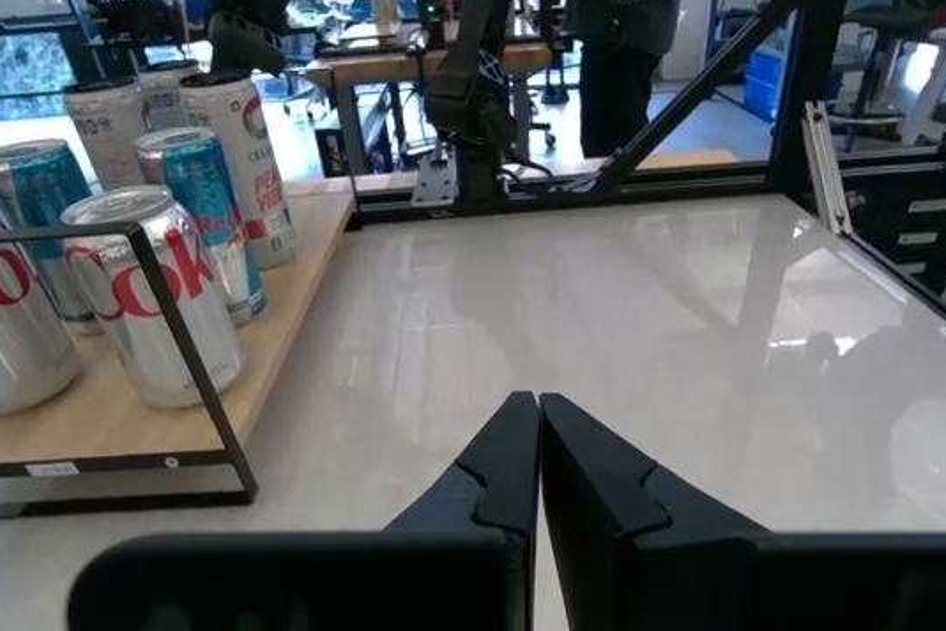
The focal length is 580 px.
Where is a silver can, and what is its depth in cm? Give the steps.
Location: (220, 98)
Endpoints: (211, 72), (275, 264)
Size in pixels = √((275 − 211)² + (264 − 72)²) = 202 px
Real size ≈ 15.5 cm
Depth = focal length × real size ÷ size in pixels = 580 × 15.5 ÷ 202 = 44.5 cm
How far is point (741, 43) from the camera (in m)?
0.597
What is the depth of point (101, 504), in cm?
34.4
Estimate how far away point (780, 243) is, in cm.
58.4
